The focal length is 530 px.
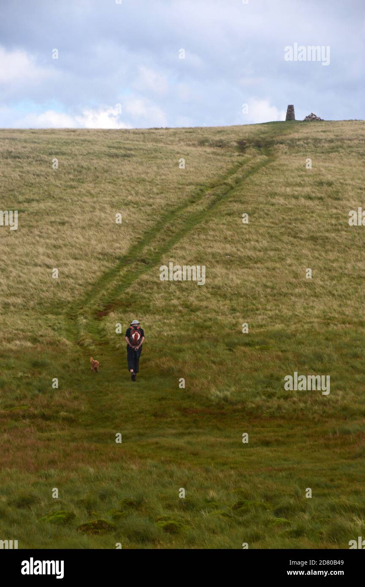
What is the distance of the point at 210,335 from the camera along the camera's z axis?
81.8ft

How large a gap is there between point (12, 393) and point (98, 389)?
10.1ft

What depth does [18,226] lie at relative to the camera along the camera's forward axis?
43.7m

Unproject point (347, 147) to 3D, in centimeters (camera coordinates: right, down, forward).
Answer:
(2184, -1933, 6975)

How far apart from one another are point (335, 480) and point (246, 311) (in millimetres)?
17273

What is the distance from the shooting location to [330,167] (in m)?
58.9

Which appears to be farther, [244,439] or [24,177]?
[24,177]

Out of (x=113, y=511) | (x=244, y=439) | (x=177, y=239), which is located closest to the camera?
(x=113, y=511)

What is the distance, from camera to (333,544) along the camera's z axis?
8219 mm

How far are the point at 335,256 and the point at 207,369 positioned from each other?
19.3 meters

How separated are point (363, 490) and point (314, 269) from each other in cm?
2505

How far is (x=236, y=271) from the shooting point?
34219 millimetres

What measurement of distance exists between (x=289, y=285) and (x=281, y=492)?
22028mm

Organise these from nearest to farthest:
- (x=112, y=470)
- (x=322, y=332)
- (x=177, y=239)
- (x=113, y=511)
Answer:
1. (x=113, y=511)
2. (x=112, y=470)
3. (x=322, y=332)
4. (x=177, y=239)

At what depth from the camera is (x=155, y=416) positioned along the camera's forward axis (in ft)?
56.9

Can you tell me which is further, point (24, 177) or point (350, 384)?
point (24, 177)

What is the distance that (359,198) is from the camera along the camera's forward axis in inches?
1921

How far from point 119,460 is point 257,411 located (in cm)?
586

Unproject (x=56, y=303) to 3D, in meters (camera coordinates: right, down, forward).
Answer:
(-7.32, 0.58, 30.75)

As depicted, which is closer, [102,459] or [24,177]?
[102,459]

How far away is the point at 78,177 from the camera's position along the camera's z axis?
58.8 meters

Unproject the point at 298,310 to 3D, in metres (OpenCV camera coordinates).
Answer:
(6.13, 0.91, 27.94)

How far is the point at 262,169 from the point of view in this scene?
60.1 metres
